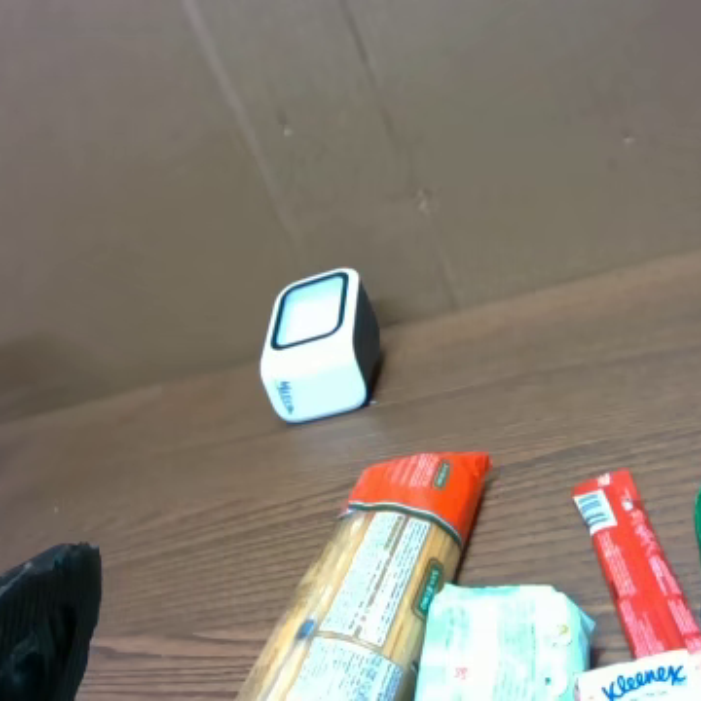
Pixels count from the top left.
Measured at the fingertips, my distance to the red stick packet is 9 in.
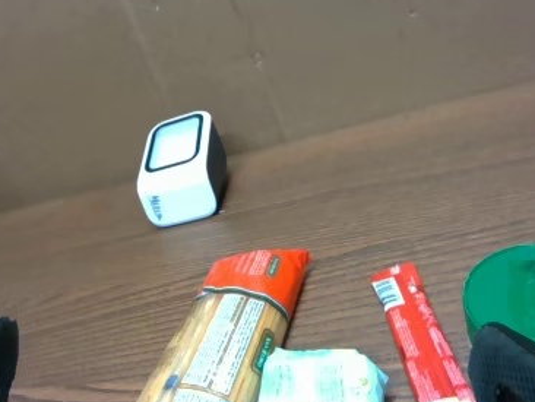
Measured at the fingertips, my distance to the red stick packet is 9 in.
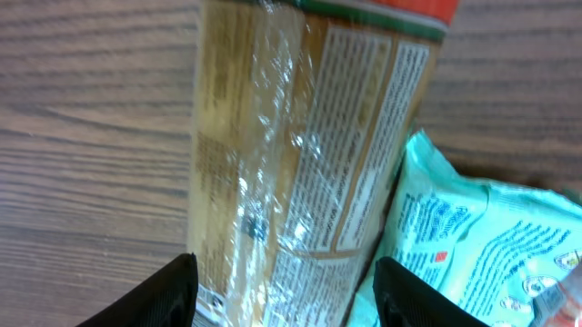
Measured at the fingertips, my distance to the pale teal printed plastic packet is 3 in.
